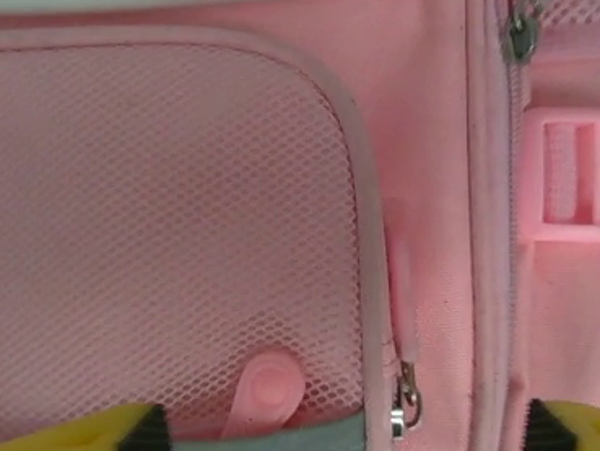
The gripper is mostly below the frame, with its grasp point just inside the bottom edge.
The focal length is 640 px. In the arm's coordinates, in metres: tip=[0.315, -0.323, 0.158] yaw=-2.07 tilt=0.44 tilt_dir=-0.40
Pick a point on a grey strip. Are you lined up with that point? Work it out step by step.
Grey strip: pixel (330, 445)
Where the gripper would land: (357, 355)
Offset right in the picture ≈ -0.006 m
Offset up in the picture ≈ -0.019 m
Picture right, in the arm's axes = (cos(yaw), sin(yaw)) = (cos(-2.07), sin(-2.07)) = (-0.479, -0.878)
Picture up, in the arm's axes = (-sin(yaw), cos(yaw)) = (0.878, -0.479)
Move = offset right × picture right + offset up × picture up = -0.006 × (-0.479, -0.878) + (-0.019) × (0.878, -0.479) = (-0.014, 0.014) m
Goal = tip + move = (0.315, -0.323) + (-0.014, 0.014) = (0.301, -0.309) m
Length of the move = √((-0.014)² + 0.014²) = 0.01980 m
Lined up (within 0.02 m)? 0.01980 < 0.02, so yes
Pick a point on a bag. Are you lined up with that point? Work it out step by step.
Bag: pixel (256, 119)
Where the gripper would land: (357, 355)
Offset right in the picture ≈ -0.022 m
Offset up in the picture ≈ 0.051 m
Picture right, in the arm's axes = (cos(yaw), sin(yaw)) = (cos(-2.07), sin(-2.07)) = (-0.479, -0.878)
Picture up, in the arm's axes = (-sin(yaw), cos(yaw)) = (0.878, -0.479)
Move = offset right × picture right + offset up × picture up = -0.022 × (-0.479, -0.878) + 0.051 × (0.878, -0.479) = (0.055, -0.005) m
Goal = tip + move = (0.315, -0.323) + (0.055, -0.005) = (0.370, -0.328) m
Length of the move = √(0.055² + (-0.005)²) = 0.055 m
Lined up (within 0.02 m)? 0.055 ≥ 0.02, so no
